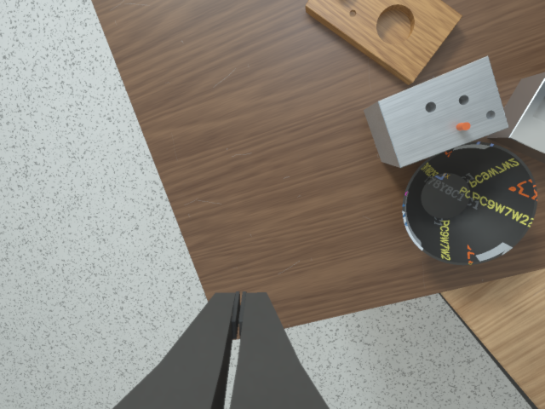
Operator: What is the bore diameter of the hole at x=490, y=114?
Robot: 0.006 m.
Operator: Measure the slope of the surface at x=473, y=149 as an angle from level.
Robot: 63 degrees.
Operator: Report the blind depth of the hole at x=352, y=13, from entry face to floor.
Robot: 0.003 m.
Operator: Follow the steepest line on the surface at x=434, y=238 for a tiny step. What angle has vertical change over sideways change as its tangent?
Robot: 59 degrees.
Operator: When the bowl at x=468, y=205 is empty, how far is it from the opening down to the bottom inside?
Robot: 0.044 m.
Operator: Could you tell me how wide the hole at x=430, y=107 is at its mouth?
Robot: 0.007 m.
